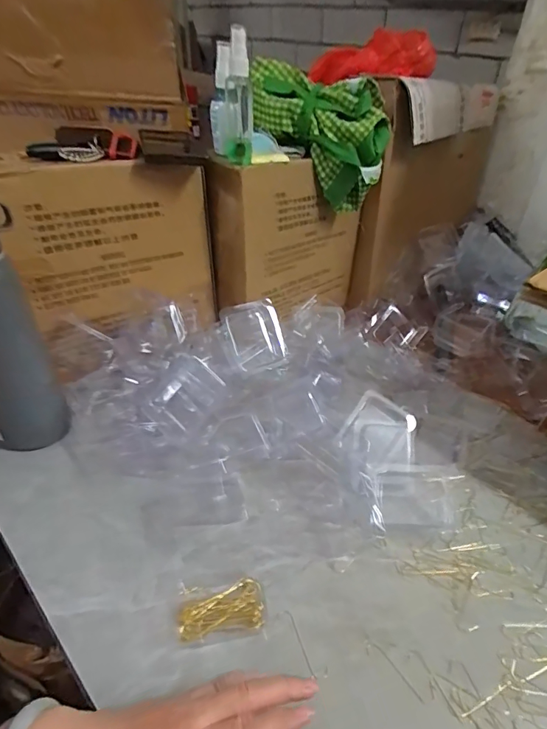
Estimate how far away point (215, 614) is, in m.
0.370
